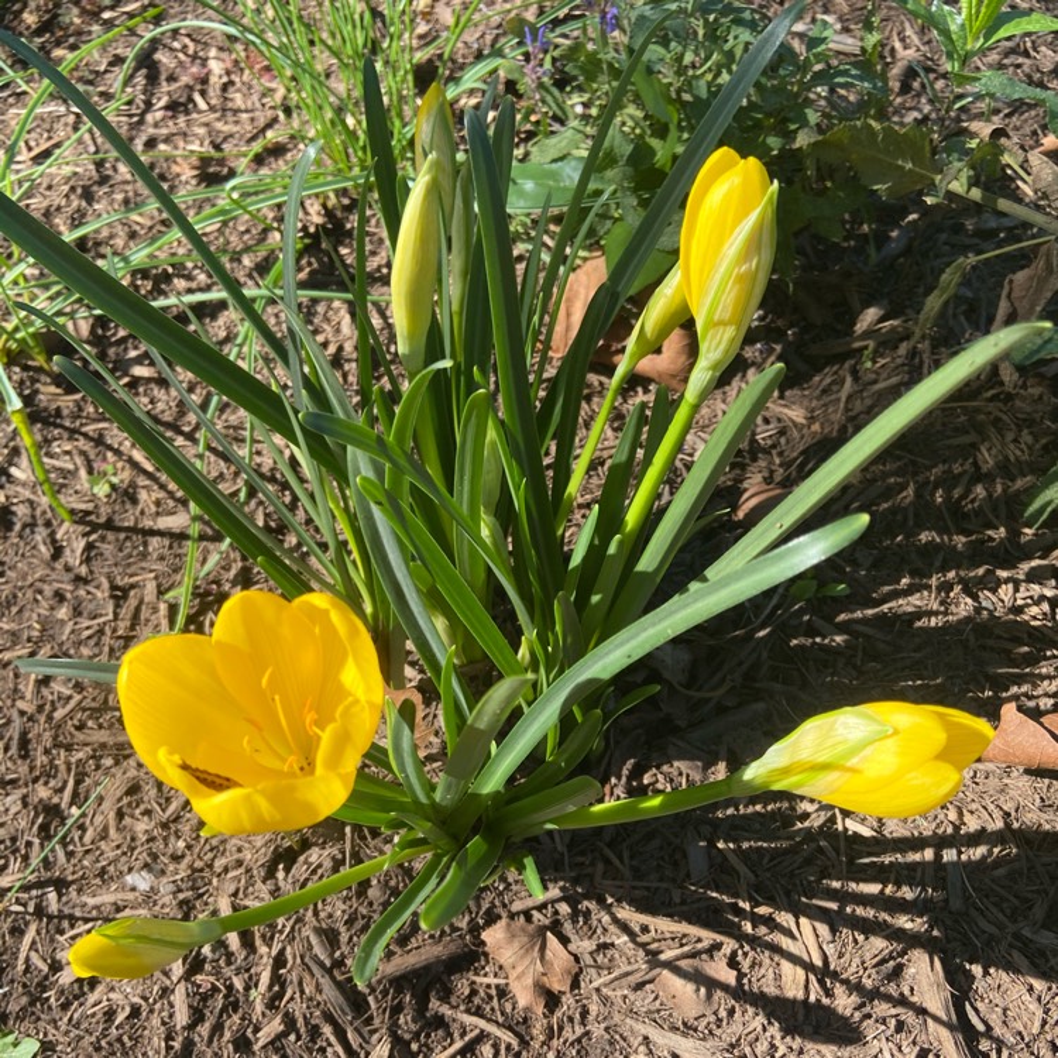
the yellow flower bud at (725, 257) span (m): 0.049
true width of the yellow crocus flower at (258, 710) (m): 0.051
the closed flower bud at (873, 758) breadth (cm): 2.0
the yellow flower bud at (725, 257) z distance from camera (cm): 30.8
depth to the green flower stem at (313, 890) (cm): 33.9
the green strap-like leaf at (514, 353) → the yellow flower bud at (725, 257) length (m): 0.053
